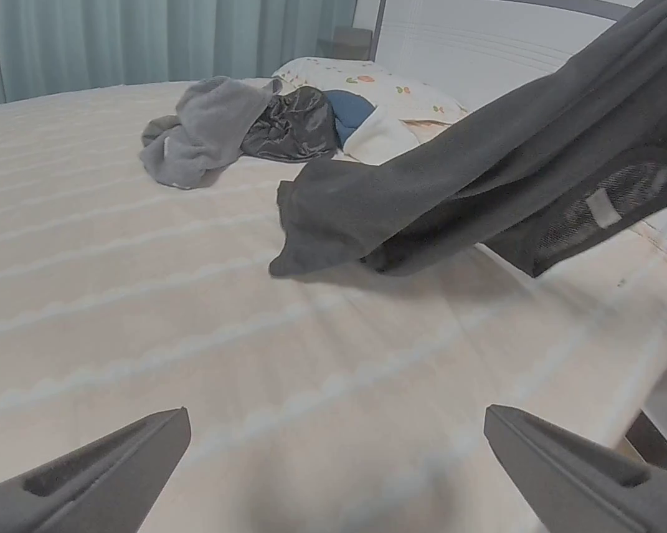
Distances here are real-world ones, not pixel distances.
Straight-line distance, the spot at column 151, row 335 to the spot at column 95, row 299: 71 mm.
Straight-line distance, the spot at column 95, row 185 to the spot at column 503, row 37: 1042 mm.
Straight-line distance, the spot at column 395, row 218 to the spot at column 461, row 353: 129 mm.
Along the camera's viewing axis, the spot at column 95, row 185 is 380 mm out.
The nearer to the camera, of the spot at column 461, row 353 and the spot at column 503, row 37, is the spot at column 461, row 353.
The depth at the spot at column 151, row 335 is 226 mm.
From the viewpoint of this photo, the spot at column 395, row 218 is 218 mm away.
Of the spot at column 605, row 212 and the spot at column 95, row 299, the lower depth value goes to the spot at column 605, row 212.
